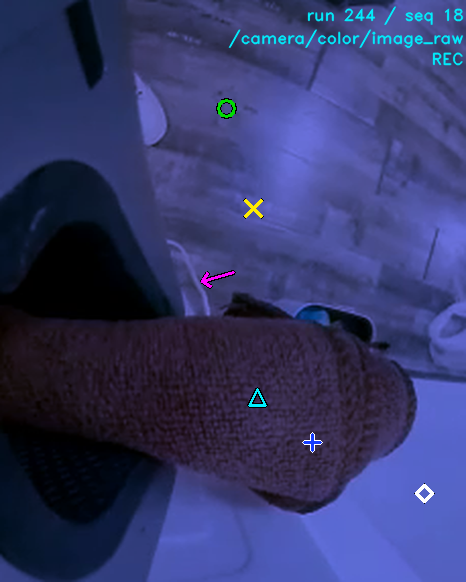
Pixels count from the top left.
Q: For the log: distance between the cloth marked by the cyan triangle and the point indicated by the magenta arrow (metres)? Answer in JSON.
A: {"estimate_m": 0.757}
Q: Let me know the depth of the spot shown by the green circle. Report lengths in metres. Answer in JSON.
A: {"estimate_m": 0.790}
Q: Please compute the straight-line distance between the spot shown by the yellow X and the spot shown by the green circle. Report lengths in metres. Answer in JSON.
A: {"estimate_m": 0.264}
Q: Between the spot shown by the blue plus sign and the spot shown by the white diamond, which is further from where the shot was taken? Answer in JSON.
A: {"estimate": "spot shown by the white diamond"}
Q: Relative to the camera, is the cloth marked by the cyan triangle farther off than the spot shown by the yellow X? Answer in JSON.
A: {"estimate": false}
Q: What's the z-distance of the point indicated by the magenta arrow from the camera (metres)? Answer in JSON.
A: {"estimate_m": 0.823}
